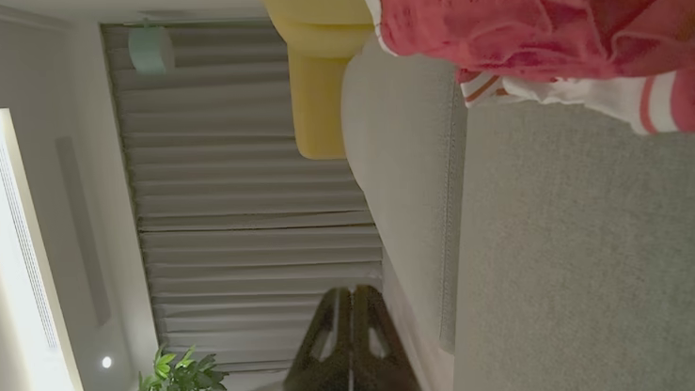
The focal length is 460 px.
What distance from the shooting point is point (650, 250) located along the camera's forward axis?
0.516 ft

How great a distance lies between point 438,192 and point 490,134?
0.307 metres

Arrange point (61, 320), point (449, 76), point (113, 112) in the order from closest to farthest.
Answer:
point (449, 76), point (61, 320), point (113, 112)

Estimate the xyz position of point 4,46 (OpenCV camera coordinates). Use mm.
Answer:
(-2050, -887, 2864)

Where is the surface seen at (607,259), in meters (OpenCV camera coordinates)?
(0.102, 0.025, 0.179)

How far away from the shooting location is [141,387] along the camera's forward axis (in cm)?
339.3

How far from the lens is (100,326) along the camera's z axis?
367.6 cm

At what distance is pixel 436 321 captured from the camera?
2.189ft

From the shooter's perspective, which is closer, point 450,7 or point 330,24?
point 450,7

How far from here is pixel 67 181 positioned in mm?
3424

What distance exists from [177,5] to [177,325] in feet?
8.567

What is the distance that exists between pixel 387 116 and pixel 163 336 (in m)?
3.888

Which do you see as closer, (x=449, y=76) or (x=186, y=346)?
(x=449, y=76)

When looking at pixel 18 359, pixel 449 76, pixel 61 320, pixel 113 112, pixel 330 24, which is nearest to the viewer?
pixel 449 76

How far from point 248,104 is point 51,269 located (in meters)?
1.838

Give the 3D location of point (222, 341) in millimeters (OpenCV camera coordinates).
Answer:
(-1147, 1333, 4093)

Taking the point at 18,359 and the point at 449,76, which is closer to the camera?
the point at 449,76

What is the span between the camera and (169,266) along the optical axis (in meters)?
3.943

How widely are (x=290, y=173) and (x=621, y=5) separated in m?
3.745

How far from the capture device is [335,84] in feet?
9.355

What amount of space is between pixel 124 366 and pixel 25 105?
2286 millimetres

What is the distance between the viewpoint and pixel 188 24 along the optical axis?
3.598 m

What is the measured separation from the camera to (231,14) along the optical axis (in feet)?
11.066
